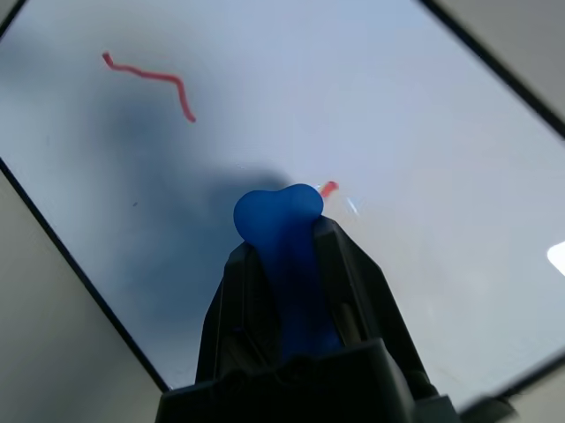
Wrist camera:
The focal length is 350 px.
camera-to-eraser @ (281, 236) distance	0.123 m
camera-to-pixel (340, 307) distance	0.086 m
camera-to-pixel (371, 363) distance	0.060 m
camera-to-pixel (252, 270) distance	0.113 m
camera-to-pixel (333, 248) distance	0.104 m
